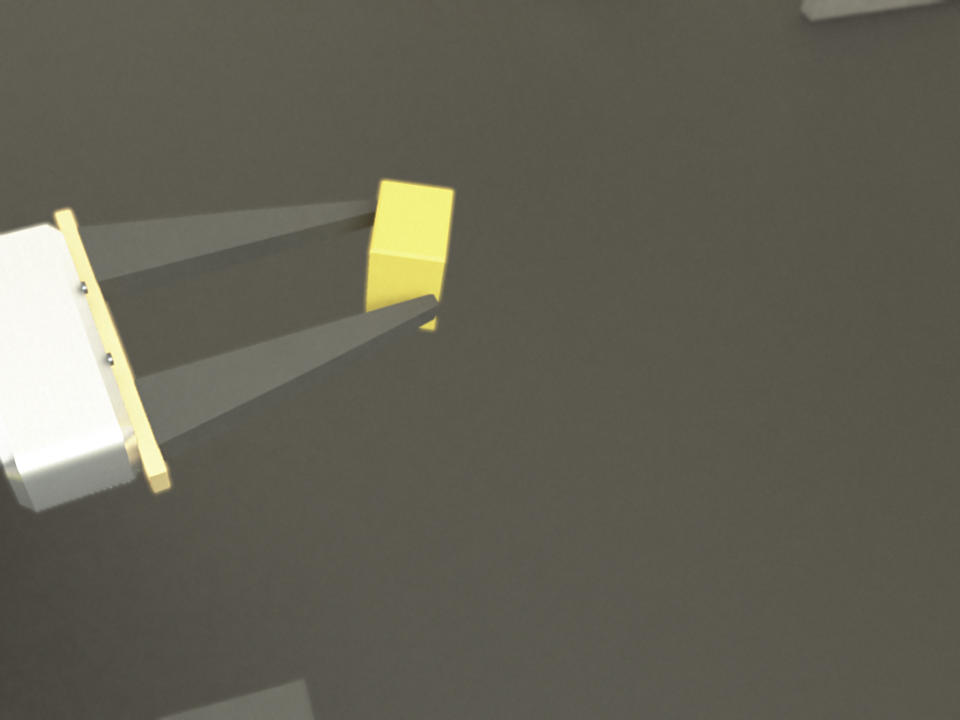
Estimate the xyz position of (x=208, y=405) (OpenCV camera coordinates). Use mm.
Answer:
(-95, 16, 375)

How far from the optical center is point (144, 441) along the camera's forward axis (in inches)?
14.32

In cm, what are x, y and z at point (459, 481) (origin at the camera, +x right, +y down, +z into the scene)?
(-3.3, 19.5, 172.9)

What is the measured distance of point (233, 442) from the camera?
1.766 meters

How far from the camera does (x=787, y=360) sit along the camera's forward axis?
76.47 inches

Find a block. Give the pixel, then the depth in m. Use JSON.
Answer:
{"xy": [408, 244], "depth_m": 0.408}

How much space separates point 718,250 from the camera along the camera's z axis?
2144mm

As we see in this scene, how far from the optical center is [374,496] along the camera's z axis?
170.3 cm

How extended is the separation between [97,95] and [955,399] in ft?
6.248

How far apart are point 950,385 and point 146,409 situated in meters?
1.815

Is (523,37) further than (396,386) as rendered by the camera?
Yes

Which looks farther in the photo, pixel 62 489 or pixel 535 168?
pixel 535 168

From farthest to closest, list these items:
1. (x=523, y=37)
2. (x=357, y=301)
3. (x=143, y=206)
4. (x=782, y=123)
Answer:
(x=523, y=37)
(x=782, y=123)
(x=143, y=206)
(x=357, y=301)

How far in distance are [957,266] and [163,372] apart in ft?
6.766

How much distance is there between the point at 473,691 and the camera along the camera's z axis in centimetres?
148.5

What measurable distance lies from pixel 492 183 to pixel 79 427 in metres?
1.959

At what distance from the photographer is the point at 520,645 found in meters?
1.535

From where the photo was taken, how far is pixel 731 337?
1977 mm
